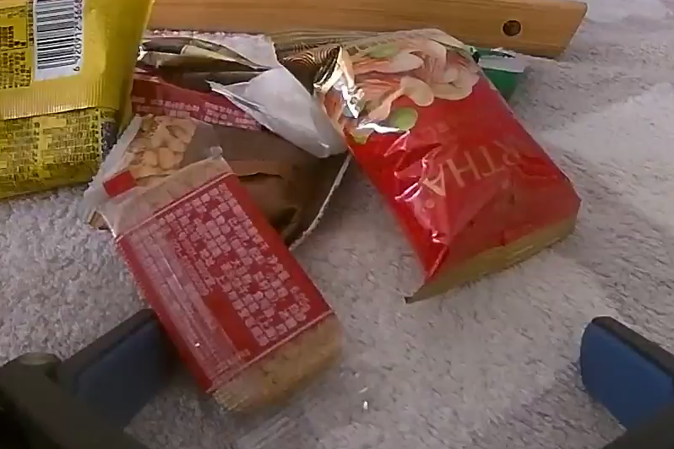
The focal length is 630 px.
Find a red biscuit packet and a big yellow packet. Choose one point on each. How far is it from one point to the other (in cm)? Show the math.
Red biscuit packet: pixel (475, 194), depth ≈ 15.3 cm
Big yellow packet: pixel (29, 80), depth ≈ 18.1 cm
Difference across the image ≈ 14.1 cm
Depth difference = 18.1 − 15.3 = 2.8 cm
Straight-line distance = √(difference across the image² + depth difference²) = √(14.1² + 2.8²) = 14.4 cm
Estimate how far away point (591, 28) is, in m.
0.316
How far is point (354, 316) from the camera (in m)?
0.155
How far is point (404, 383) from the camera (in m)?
0.141
